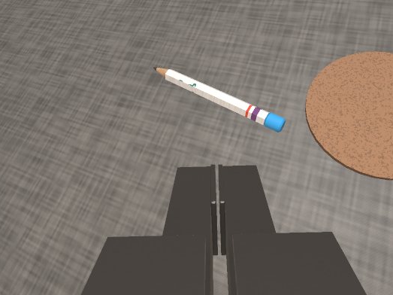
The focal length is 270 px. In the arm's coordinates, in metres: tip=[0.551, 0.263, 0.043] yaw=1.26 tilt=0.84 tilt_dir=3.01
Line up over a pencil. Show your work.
Pencil: at (224, 99)
Spot straight below the gripper: (241, 211)
Error right in the image ≈ -0.006 m
Error up in the image ≈ 0.075 m
Image right, in the arm's axes = (cos(yaw), sin(yaw)) = (cos(1.26), sin(1.26)) = (0.306, 0.952)
Image up, in the arm's axes = (-sin(yaw), cos(yaw)) = (-0.952, 0.306)
Move = error right · image right + error up · image up = -0.006 · (0.306, 0.952) + 0.075 · (-0.952, 0.306) = (-0.073, 0.017) m
New position = tip + move = (0.551, 0.263) + (-0.073, 0.017) = (0.478, 0.280) m
Length of the move = √((-0.073)² + 0.017²) = 0.075 m
Lined up to begin with (within 0.02 m)? 0.075 ≥ 0.02, so no
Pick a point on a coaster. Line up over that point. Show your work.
Coaster: at (381, 115)
Spot straight below the gripper: (241, 211)
Error right in the image ≈ 0.092 m
Error up in the image ≈ 0.053 m
Image right, in the arm's axes = (cos(yaw), sin(yaw)) = (cos(1.26), sin(1.26)) = (0.306, 0.952)
Image up, in the arm's axes = (-sin(yaw), cos(yaw)) = (-0.952, 0.306)
Move = error right · image right + error up · image up = 0.092 · (0.306, 0.952) + 0.053 · (-0.952, 0.306) = (-0.022, 0.104) m
New position = tip + move = (0.551, 0.263) + (-0.022, 0.104) = (0.529, 0.367) m
Length of the move = √((-0.022)² + 0.104²) = 0.106 m
Lined up to begin with (within 0.02 m)? 0.106 ≥ 0.02, so no
